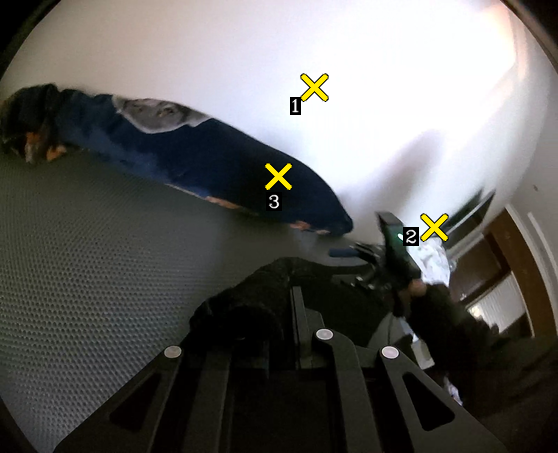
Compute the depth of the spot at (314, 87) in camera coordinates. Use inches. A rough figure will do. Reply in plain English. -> The spot at (314, 87) sits 13 in from the camera.
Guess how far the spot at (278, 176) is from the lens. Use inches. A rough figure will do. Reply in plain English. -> The spot at (278, 176) appears at a camera distance of 14 in.
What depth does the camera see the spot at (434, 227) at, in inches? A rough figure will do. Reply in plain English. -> From the viewpoint of this photo, the spot at (434, 227) is 47 in away.
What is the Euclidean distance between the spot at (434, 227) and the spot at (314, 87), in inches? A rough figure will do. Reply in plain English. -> The direct distance between the spot at (434, 227) and the spot at (314, 87) works out to 52 in.
